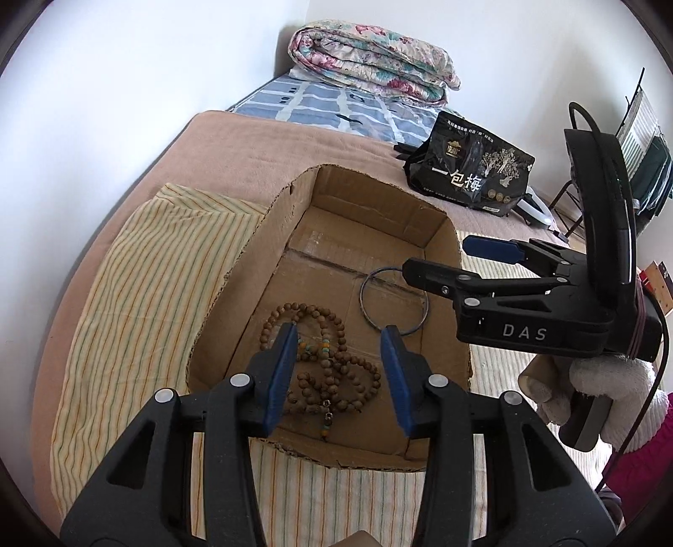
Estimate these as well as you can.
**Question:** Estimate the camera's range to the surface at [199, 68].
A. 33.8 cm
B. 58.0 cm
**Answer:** A.

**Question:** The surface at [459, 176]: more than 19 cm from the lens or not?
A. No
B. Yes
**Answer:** B.

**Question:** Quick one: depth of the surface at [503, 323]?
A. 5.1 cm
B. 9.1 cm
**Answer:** B.

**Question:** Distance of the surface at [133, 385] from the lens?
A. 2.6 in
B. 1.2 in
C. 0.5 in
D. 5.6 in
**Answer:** D.

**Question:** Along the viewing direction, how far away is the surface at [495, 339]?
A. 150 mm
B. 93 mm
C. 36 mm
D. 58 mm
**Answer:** B.

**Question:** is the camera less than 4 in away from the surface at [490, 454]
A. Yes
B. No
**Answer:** A.

